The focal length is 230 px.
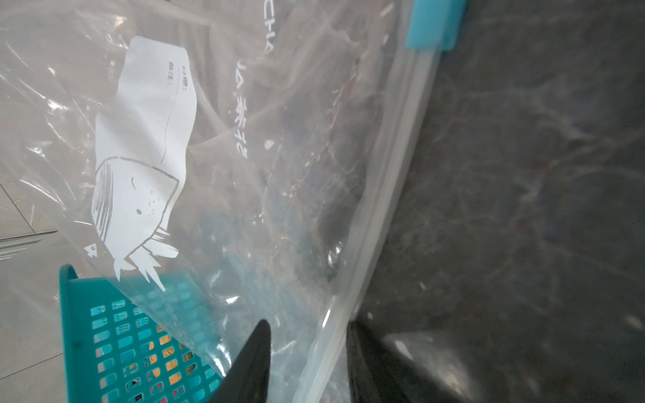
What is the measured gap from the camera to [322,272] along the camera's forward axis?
4.08 inches

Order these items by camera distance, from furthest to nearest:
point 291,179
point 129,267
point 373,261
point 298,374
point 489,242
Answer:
point 129,267 → point 298,374 → point 291,179 → point 373,261 → point 489,242

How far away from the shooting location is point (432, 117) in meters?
0.061

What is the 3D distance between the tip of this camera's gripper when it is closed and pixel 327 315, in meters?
0.012

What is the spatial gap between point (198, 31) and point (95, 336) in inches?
8.52

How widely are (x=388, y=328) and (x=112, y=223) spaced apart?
0.183 meters

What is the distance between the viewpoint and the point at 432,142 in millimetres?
62

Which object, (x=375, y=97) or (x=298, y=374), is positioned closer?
(x=375, y=97)

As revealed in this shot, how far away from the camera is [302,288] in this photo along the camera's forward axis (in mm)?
116

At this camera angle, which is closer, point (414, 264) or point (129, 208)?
point (414, 264)

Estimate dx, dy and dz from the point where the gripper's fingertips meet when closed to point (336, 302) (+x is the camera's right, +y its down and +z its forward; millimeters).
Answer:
(10, -9, 5)

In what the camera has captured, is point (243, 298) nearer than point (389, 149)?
No

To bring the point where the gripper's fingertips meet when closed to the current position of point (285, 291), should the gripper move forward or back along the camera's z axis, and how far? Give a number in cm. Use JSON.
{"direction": "forward", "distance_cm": 3.2}

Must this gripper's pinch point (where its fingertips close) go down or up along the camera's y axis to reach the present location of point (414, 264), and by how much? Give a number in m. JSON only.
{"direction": "up", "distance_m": 0.032}

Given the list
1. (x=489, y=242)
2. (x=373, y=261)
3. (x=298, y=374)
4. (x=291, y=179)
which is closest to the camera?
(x=489, y=242)

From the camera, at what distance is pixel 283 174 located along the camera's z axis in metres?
0.110

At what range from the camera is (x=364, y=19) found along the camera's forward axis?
0.069m

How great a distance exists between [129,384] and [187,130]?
0.180 meters

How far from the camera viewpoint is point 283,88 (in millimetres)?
98

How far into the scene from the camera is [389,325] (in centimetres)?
8.2

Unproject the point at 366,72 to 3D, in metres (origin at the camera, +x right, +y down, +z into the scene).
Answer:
(0.018, -0.039, 0.072)

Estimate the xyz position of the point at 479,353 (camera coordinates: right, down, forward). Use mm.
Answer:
(47, 39, 62)

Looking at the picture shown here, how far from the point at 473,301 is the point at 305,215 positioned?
0.067 m

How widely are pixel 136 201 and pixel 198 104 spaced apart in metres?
0.073

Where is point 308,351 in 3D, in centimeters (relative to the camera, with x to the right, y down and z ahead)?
(-0.1, 7.4, 12.0)

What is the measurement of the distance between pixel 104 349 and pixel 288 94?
0.726ft

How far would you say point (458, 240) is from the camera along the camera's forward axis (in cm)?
6.2
